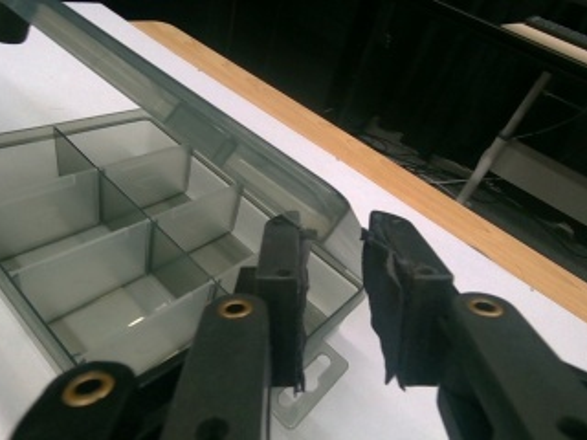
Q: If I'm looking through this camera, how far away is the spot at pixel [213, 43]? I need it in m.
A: 1.532 m
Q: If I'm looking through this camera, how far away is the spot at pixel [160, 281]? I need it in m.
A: 0.220 m
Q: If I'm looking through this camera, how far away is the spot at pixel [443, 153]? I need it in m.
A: 2.023 m
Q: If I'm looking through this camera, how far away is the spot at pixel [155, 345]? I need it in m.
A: 0.174 m
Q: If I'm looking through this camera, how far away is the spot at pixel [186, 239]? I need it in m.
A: 0.233 m
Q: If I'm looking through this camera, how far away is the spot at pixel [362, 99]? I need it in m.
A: 1.654 m
